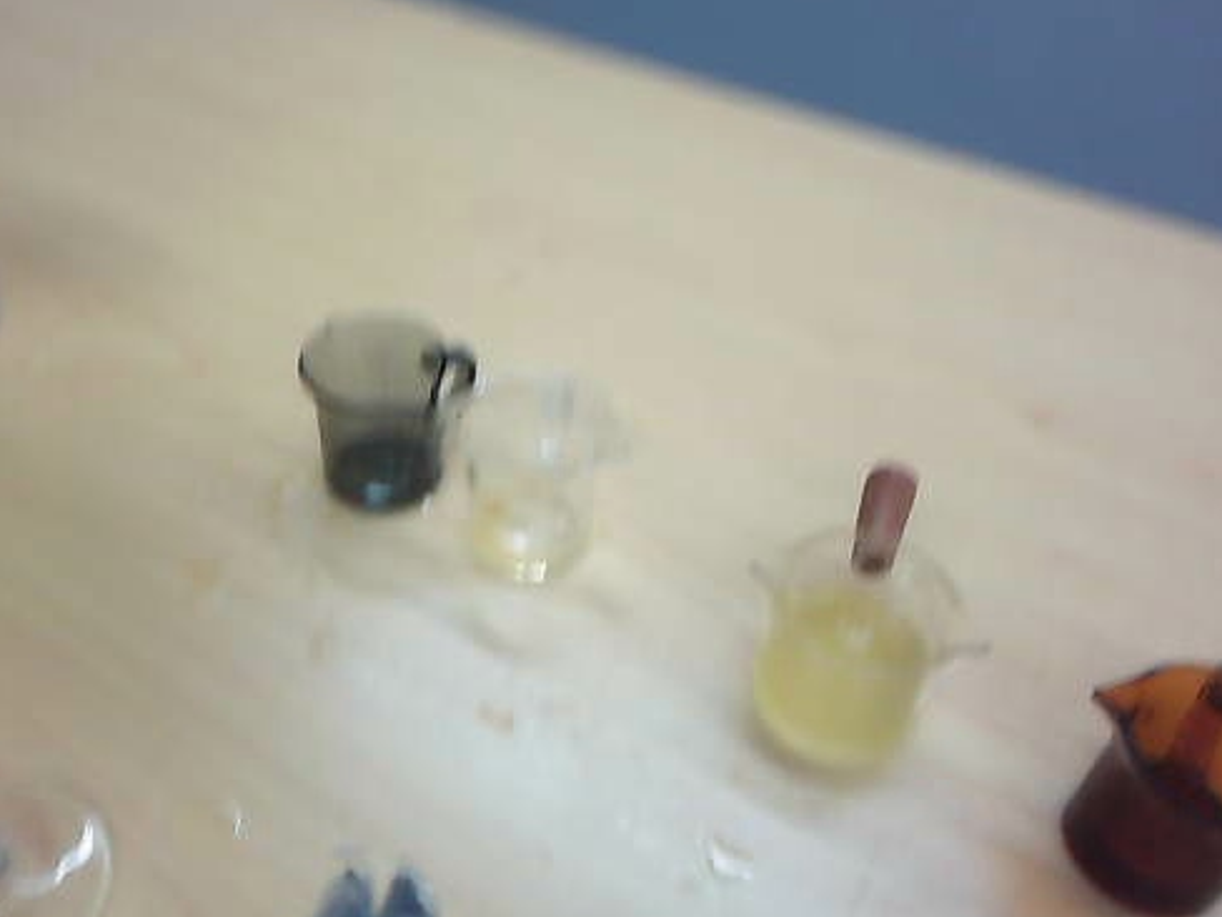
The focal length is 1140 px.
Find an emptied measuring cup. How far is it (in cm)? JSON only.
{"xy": [1170, 810], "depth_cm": 32.9}
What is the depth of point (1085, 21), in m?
1.15
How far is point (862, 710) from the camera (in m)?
0.39
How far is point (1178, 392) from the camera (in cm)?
53.5
